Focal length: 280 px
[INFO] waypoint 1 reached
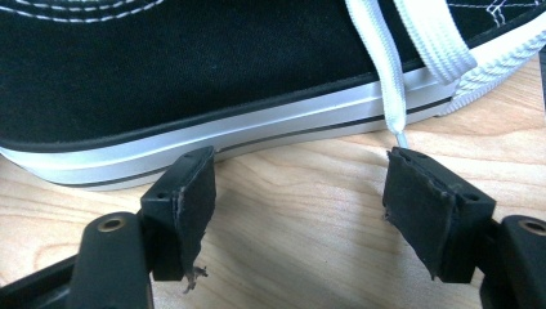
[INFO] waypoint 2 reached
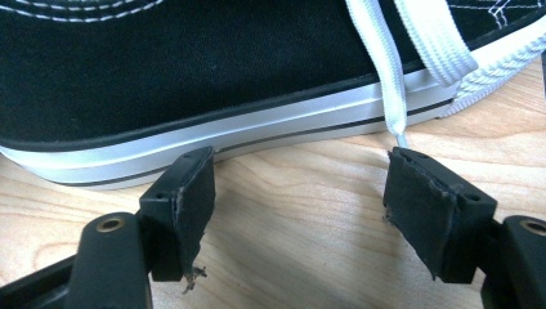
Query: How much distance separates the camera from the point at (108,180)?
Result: About 100 millimeters
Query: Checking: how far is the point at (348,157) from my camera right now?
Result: About 118 millimeters
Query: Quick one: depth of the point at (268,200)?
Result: About 109 millimeters
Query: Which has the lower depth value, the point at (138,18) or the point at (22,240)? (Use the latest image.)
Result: The point at (138,18)
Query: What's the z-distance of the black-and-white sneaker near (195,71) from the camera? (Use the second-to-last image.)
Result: About 82 millimeters
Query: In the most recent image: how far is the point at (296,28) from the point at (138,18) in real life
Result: About 45 millimeters
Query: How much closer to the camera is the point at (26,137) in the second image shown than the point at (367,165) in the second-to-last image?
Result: 36 millimeters
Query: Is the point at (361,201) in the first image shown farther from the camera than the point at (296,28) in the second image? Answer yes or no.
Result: Yes
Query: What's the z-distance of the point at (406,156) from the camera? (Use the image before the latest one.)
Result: About 83 millimeters
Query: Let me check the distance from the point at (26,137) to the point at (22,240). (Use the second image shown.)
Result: About 47 millimeters
